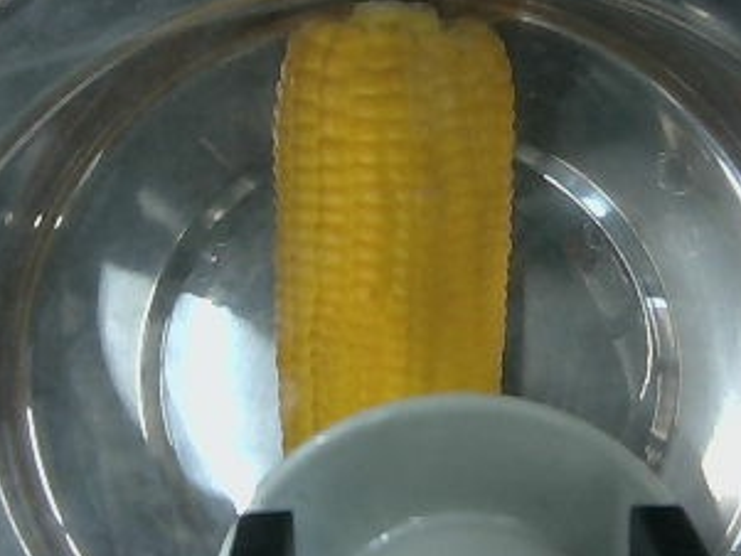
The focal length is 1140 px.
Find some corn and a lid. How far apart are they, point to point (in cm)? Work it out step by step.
Corn: at (395, 99), depth ≈ 22.5 cm
Lid: at (55, 335), depth ≈ 26.5 cm
Offset across the image ≈ 9.5 cm
Depth offset = 26.5 − 22.5 = 4.0 cm
Total distance = √(offset across the image² + depth offset²) = √(9.5² + 4.0²) = 10.3 cm
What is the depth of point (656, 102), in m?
0.265
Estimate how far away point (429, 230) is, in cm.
22.8
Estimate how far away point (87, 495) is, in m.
0.274
